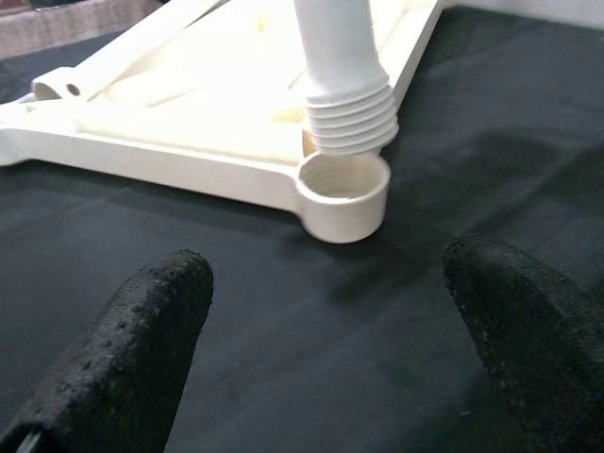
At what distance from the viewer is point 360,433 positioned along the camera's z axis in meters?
0.14

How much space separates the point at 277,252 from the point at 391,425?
10.0cm

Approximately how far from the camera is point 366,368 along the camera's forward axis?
162mm

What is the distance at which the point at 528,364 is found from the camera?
0.07 meters

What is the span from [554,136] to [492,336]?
239 millimetres

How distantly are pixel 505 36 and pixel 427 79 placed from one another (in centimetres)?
13.2

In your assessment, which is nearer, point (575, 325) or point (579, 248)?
point (575, 325)

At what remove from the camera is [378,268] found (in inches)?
7.72

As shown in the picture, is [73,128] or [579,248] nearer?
[579,248]

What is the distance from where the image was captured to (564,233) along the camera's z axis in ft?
0.66

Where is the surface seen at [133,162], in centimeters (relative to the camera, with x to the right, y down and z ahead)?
(-12.3, -4.6, 27.4)

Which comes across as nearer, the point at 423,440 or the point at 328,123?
the point at 423,440

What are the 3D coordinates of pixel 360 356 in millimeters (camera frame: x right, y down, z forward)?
(23, 55, 166)

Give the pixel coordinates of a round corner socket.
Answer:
(343,193)

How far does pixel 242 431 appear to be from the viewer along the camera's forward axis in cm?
14.6

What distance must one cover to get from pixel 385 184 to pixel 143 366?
0.16 m

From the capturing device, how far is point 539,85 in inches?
12.41

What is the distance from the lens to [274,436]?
0.476 feet
